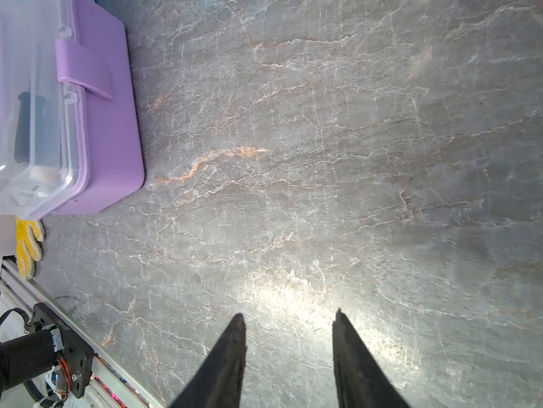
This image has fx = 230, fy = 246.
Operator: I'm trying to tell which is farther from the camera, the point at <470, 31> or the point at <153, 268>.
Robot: The point at <153, 268>.
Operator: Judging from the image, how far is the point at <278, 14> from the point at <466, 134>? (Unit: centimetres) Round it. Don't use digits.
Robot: Twenty centimetres.
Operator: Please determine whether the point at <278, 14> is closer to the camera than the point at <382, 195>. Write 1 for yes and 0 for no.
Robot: 0
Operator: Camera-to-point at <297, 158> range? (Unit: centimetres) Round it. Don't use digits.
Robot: Twenty-one centimetres.
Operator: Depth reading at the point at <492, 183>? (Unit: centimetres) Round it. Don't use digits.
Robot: Fourteen centimetres.
